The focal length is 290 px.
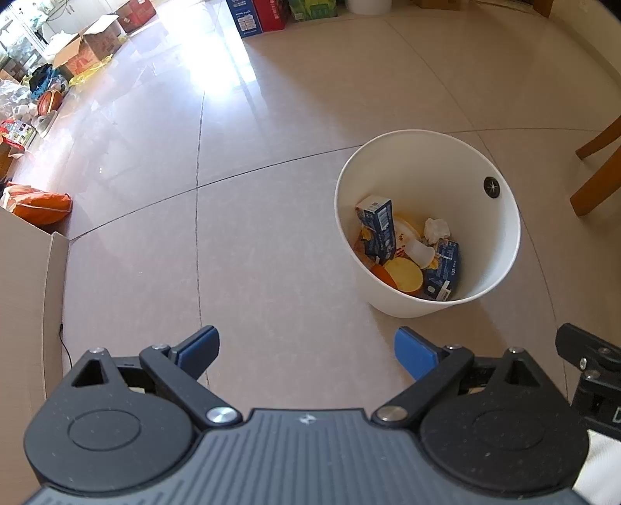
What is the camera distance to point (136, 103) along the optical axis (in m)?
0.948

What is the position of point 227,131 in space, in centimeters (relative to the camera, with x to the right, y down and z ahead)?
(-23.2, -37.2, 76.8)

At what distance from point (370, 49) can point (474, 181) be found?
0.768 metres

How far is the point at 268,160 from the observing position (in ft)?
2.306

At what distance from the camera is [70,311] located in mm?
664

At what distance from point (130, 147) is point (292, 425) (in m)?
1.092

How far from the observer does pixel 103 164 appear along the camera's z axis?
0.849 m

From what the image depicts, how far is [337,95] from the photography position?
2.460 feet

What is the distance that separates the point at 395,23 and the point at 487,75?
46.9cm

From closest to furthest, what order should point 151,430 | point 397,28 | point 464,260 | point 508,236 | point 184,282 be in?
1. point 151,430
2. point 508,236
3. point 464,260
4. point 184,282
5. point 397,28

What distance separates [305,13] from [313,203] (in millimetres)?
970

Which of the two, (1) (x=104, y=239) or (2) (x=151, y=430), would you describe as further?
(1) (x=104, y=239)

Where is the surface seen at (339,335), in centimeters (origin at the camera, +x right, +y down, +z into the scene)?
(6.3, 14.7, 54.3)

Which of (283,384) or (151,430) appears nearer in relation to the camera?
(151,430)

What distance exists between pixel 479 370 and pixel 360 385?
47.0 cm

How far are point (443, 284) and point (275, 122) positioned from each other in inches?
23.95

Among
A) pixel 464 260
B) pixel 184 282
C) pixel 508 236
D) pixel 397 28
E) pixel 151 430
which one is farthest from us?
pixel 397 28

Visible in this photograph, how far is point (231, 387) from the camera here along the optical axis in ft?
1.773

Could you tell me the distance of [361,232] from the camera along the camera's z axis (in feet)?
1.629

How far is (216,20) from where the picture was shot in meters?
1.138

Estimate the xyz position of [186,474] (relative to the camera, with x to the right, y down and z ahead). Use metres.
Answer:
(-0.023, 0.041, 0.041)

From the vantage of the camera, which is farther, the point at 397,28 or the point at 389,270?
the point at 397,28

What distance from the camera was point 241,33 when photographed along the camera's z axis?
957 millimetres
